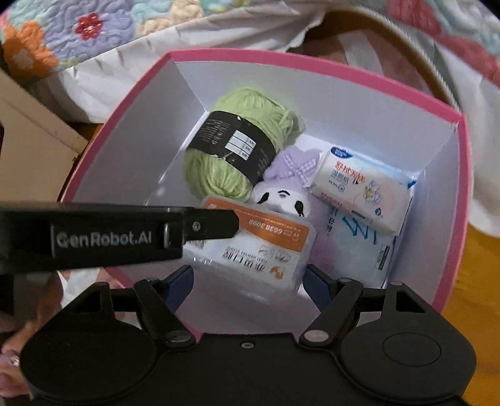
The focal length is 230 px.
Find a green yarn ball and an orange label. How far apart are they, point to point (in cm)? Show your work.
Green yarn ball: at (218, 175), depth ≈ 18.3 cm
Orange label: at (259, 246), depth ≈ 12.0 cm
Gap in the image plane ≈ 5.7 cm
Depth gap = 18.3 - 12.0 = 6.3 cm
Distance = √(gap in the image plane² + depth gap²) = √(5.7² + 6.3²) = 8.5 cm
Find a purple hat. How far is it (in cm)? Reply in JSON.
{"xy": [281, 197], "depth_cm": 18.7}
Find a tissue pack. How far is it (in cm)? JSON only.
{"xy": [359, 193], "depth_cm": 16.5}
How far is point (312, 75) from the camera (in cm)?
15.4
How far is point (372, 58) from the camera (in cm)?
17.4
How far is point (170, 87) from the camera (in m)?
0.221
